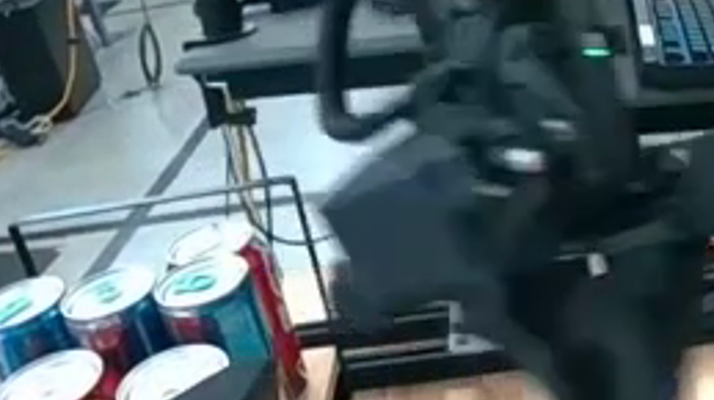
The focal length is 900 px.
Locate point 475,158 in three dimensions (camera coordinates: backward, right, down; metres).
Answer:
(-0.218, 0.029, -0.010)

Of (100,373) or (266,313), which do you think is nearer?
(100,373)

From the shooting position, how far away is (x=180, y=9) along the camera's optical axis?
5.64m

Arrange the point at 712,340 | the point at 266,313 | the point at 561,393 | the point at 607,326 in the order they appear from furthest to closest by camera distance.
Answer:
the point at 712,340, the point at 266,313, the point at 561,393, the point at 607,326

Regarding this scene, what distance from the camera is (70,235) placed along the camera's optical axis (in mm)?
3182

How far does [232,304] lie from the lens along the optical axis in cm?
47.6

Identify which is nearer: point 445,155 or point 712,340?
point 445,155

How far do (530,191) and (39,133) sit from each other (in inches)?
171.45

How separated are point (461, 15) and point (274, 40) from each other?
0.82m

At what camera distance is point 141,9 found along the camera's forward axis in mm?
5755

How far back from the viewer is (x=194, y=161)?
3.61 metres

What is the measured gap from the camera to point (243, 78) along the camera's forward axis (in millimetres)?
1050

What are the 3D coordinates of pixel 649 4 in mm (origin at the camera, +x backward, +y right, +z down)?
(-1040, 347, -232)

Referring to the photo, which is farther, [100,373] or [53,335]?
[53,335]

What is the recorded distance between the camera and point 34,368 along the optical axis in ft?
1.54

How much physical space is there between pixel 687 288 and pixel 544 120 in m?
0.07

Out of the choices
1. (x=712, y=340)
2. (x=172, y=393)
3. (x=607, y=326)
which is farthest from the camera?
(x=712, y=340)

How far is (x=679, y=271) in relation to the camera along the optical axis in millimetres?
246

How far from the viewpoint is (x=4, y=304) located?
0.52 m

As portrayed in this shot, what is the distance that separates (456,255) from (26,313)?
35.3cm

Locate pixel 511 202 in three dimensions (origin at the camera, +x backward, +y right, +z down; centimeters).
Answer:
(-21.8, 3.8, 0.1)

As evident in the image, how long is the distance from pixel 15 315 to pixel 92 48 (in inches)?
194.95

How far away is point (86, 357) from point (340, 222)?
0.28m
